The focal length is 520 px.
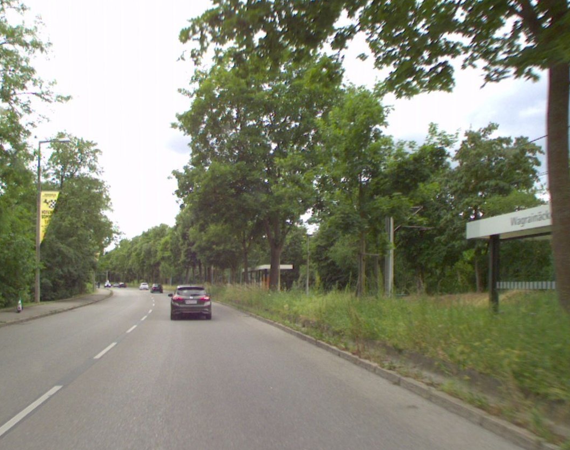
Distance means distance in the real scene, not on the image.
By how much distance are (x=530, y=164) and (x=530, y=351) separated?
36742 mm

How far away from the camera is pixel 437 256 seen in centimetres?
4434

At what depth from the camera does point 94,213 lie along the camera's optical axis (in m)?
42.7

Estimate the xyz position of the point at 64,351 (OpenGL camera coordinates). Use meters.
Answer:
(-5.05, -2.84, -11.10)

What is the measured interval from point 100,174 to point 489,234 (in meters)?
39.9

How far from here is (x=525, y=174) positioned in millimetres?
40256

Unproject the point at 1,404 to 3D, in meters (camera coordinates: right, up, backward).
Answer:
(-3.66, -2.28, -6.08)

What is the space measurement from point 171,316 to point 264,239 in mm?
13467

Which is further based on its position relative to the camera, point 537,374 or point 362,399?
point 362,399

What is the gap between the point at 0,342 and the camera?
12.9 metres

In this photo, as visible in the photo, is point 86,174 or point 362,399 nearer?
point 362,399

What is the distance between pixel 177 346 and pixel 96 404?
599 cm

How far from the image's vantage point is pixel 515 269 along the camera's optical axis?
39.1 meters

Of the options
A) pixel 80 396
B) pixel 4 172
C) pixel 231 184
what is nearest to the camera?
pixel 80 396

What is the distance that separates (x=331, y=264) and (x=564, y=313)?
59352 millimetres

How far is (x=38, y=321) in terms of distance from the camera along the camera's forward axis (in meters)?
20.2

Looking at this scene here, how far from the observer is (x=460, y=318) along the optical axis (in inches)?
325

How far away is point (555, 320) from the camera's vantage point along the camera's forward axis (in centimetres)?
661

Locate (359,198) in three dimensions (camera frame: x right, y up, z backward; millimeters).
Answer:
(1976, 698, -15682)

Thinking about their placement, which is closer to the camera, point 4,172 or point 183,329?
point 183,329

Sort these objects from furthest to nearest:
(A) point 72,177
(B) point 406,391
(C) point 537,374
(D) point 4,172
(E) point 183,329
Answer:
(A) point 72,177, (D) point 4,172, (E) point 183,329, (B) point 406,391, (C) point 537,374

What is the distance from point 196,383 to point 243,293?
83.9 feet

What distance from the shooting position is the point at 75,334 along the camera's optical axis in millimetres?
15181
